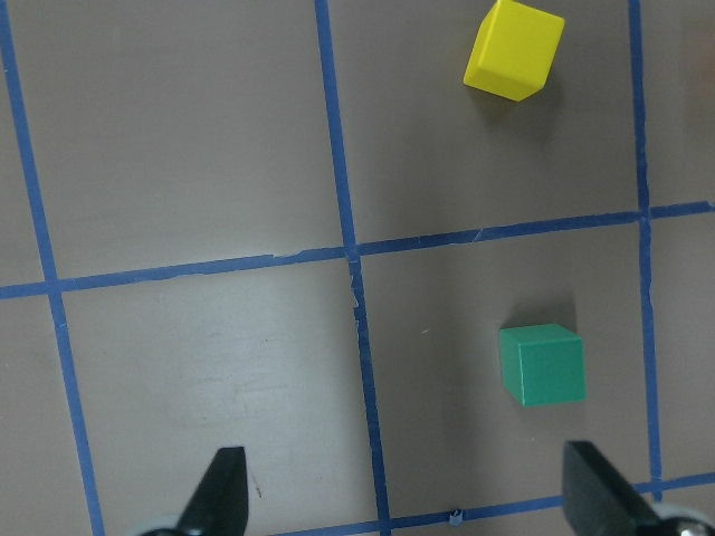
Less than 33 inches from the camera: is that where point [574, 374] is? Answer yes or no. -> yes
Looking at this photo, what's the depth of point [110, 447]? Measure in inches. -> 17 inches
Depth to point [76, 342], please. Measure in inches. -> 17 inches
